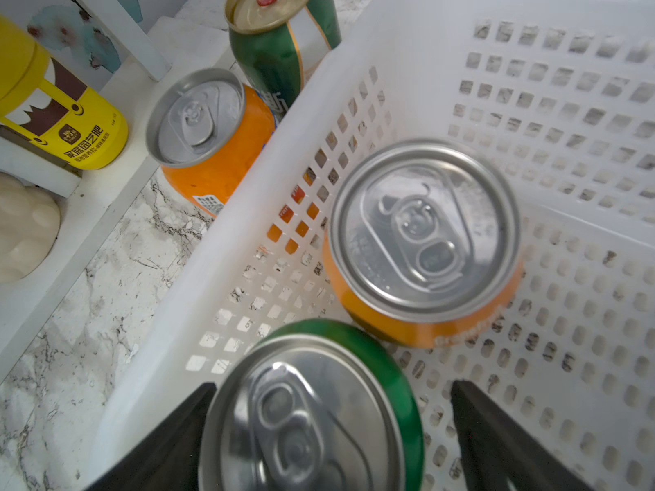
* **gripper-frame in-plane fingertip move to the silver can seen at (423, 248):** right 2.6 cm, up 5.2 cm
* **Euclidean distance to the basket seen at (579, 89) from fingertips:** 17.2 cm
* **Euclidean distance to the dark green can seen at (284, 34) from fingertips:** 16.1 cm
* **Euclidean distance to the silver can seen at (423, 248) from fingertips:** 5.9 cm
